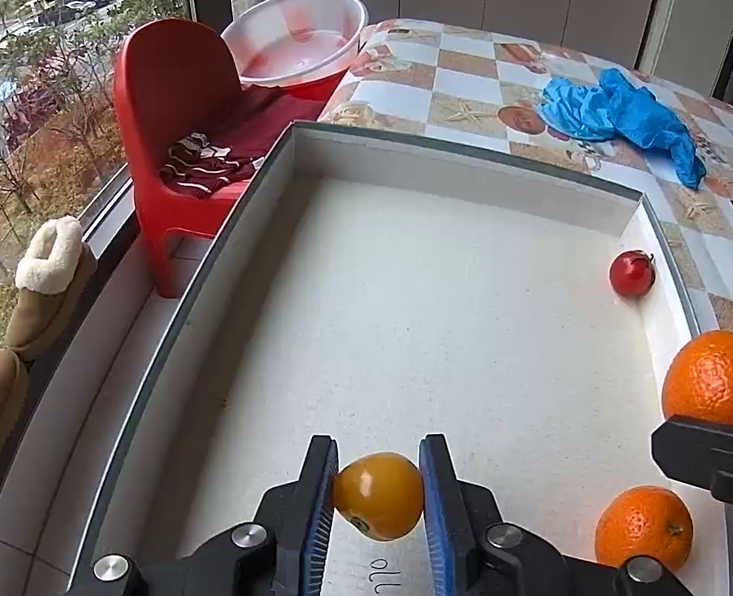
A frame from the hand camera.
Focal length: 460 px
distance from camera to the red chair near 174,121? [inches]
Around 29 in
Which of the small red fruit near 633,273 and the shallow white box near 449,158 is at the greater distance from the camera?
The shallow white box
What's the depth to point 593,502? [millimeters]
Around 144 mm
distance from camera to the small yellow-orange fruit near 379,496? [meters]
Around 0.10 m
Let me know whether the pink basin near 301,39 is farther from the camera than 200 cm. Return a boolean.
False
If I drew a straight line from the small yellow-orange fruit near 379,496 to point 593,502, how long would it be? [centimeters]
Around 10 cm
